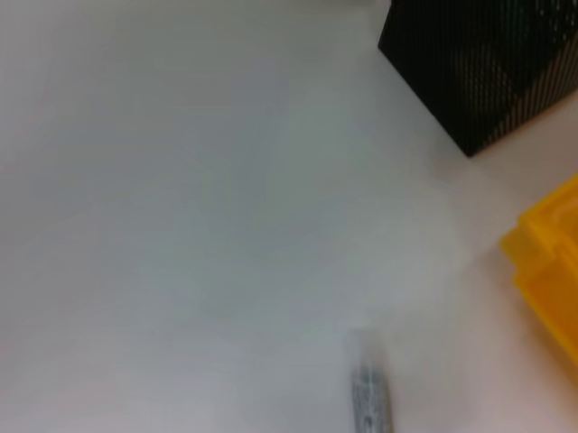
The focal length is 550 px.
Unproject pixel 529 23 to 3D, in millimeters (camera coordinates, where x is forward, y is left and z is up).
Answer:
(179, -76, 63)

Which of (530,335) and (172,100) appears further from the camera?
(172,100)

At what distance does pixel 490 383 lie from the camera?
0.724 ft

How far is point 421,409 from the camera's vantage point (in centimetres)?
21.6

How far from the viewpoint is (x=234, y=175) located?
0.243m

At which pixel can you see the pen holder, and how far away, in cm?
(488, 64), 20.6 cm

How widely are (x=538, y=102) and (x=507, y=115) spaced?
0.023 m

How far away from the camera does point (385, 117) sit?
25.6 cm

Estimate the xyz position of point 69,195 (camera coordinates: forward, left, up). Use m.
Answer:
(0.236, 0.096, 0.010)

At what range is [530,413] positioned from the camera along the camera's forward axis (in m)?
0.218

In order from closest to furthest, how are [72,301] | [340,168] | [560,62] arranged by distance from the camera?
[560,62], [72,301], [340,168]

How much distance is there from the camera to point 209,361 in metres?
0.218

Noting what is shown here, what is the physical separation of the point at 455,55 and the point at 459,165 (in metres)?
0.053

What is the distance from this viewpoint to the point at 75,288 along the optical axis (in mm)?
224

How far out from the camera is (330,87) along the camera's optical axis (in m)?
0.260

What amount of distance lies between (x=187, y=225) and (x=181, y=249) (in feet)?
0.036

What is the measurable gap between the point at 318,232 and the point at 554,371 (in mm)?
111

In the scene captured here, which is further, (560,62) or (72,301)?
(72,301)
